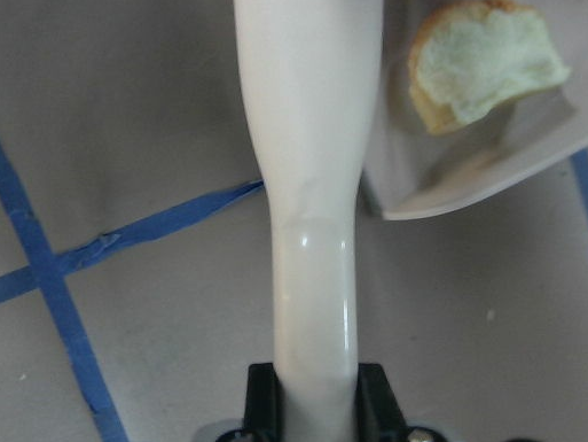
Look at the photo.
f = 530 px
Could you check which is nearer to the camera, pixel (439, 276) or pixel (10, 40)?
pixel (10, 40)

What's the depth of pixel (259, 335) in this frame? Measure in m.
0.230 meters

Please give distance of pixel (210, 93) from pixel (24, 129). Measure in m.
0.075 meters

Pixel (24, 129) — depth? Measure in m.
0.207 meters

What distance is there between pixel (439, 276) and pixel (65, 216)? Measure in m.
0.163 meters

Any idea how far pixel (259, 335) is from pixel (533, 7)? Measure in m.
0.190 meters

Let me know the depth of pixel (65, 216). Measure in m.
0.212 meters

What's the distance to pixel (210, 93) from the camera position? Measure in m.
0.217 meters

